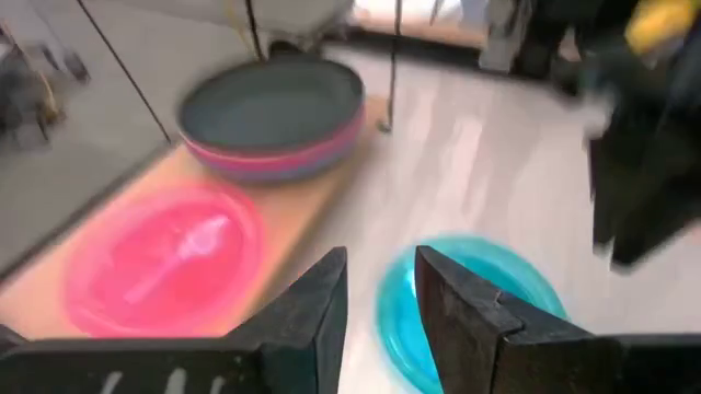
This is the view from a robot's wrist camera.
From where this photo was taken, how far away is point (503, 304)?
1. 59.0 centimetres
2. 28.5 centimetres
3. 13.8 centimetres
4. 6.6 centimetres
4.
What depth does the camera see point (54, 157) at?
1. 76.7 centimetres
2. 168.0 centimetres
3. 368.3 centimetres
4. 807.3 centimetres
2.
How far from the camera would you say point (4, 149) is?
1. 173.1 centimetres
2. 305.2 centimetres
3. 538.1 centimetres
1.
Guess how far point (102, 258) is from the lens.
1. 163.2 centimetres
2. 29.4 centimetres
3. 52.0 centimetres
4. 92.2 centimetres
2.
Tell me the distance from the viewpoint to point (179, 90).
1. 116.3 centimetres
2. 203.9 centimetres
2.
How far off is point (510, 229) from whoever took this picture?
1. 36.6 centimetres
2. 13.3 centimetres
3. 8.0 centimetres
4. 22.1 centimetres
1.
